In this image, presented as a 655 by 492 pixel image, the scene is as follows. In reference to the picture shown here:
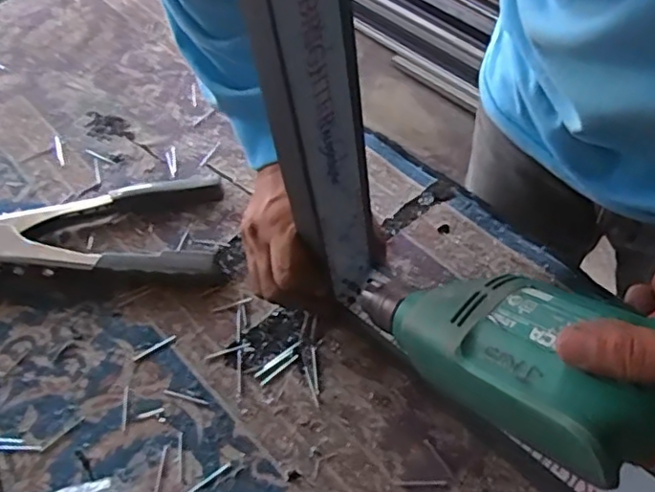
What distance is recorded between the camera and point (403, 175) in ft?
1.839

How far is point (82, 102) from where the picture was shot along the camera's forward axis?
0.683 metres

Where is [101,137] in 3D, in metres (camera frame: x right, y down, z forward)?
(-0.226, -0.110, 0.647)

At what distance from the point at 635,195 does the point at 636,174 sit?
0.062ft

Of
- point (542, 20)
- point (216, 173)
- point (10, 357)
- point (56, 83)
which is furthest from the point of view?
point (56, 83)

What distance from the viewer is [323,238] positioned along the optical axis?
411mm

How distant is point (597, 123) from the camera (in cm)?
37.7

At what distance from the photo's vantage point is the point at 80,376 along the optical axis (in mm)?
482

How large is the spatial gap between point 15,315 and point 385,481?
33.1cm

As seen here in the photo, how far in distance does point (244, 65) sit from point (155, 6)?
399 millimetres

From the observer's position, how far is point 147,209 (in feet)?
1.900

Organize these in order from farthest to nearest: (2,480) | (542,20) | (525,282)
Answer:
(2,480)
(542,20)
(525,282)

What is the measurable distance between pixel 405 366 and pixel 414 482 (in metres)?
0.085

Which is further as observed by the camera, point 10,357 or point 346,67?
point 10,357

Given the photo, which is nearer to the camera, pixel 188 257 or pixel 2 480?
pixel 2 480

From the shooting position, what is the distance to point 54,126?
66.5cm

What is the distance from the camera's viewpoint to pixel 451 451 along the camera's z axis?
40.9 cm

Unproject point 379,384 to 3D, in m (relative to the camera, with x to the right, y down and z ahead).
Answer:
(0.040, 0.103, 0.446)

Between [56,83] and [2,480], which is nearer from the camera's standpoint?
[2,480]

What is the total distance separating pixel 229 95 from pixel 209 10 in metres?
0.058

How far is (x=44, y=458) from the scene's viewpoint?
445 millimetres

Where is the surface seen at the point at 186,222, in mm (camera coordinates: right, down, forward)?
(-123, -21, 563)

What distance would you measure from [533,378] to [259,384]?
238 mm
